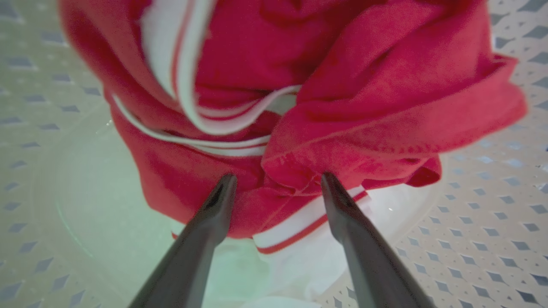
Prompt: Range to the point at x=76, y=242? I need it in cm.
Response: 13

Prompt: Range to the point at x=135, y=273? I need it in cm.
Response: 14

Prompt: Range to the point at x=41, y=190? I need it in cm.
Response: 12

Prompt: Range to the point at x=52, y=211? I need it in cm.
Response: 12

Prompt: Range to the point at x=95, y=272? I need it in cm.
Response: 13

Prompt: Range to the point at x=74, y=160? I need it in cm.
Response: 12

